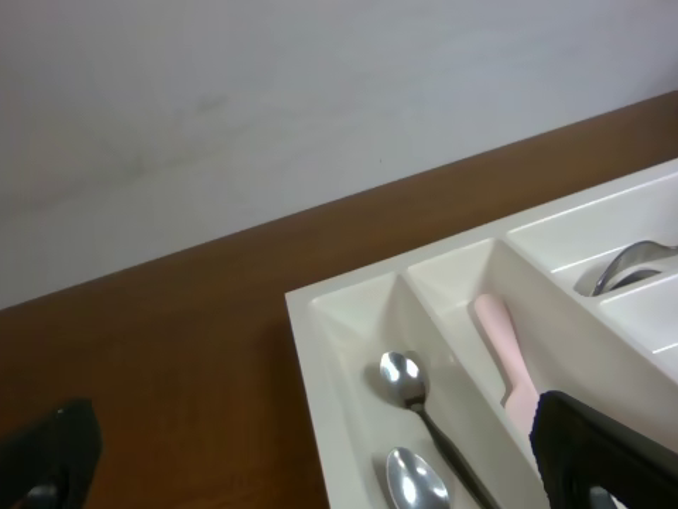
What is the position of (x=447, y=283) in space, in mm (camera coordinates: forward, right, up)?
(369, 86, -23)

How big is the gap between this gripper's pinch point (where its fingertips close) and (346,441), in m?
0.16

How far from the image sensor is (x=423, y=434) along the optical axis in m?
0.28

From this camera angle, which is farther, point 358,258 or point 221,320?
point 358,258

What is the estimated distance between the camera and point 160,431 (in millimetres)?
342

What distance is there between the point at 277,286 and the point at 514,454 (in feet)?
1.00

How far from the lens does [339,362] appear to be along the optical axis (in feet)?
1.15

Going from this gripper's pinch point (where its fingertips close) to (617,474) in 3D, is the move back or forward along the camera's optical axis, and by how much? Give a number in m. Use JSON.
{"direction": "back", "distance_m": 0.024}

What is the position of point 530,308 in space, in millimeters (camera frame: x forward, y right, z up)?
(326, 134, -38)

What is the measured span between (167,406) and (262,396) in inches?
3.26

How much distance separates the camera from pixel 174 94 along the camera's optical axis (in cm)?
53.1

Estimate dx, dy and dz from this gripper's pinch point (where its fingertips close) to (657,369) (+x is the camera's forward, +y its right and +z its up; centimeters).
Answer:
(13.4, 16.1, -2.3)

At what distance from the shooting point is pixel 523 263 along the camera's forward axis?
33.2 cm

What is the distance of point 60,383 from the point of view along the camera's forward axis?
16.95 inches

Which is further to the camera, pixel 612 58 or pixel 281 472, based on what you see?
pixel 612 58

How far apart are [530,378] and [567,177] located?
0.30m

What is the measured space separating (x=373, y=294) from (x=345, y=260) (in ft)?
0.42

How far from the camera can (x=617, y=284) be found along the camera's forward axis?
333mm

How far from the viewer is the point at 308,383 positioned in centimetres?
28.0

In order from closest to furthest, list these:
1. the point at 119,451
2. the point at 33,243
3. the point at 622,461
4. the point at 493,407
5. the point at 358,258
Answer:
the point at 622,461, the point at 493,407, the point at 119,451, the point at 358,258, the point at 33,243

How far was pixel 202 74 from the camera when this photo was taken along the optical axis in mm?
528

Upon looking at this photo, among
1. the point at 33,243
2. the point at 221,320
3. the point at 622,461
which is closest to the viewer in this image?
the point at 622,461

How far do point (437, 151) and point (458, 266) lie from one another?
297mm

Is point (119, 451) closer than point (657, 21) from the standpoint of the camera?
Yes

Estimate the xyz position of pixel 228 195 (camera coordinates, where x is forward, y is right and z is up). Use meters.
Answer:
(0.597, -0.146, 0.077)

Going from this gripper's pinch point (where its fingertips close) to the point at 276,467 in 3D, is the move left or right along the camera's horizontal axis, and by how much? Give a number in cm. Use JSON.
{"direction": "left", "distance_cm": 3.5}

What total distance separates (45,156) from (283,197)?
29.1cm
